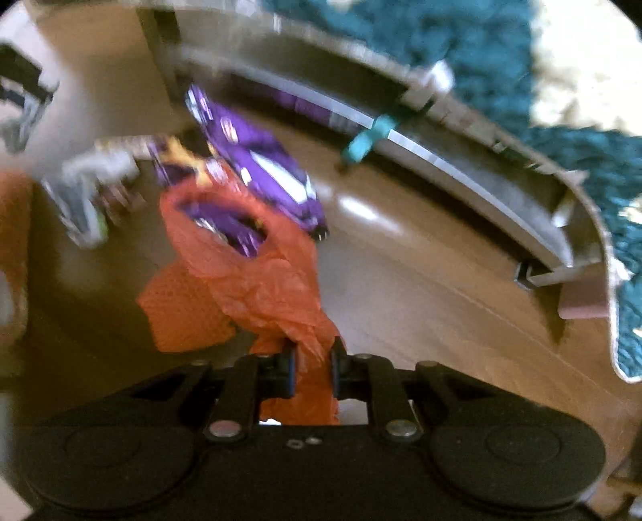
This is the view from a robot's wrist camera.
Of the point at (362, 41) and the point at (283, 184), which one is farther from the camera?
point at (283, 184)
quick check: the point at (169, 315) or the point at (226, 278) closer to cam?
point at (226, 278)
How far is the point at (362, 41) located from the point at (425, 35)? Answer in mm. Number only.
46
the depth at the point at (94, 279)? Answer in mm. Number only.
312
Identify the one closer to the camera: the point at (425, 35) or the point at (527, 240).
point at (425, 35)
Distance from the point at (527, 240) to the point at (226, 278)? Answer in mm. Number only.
321
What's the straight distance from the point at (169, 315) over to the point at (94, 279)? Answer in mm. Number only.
143
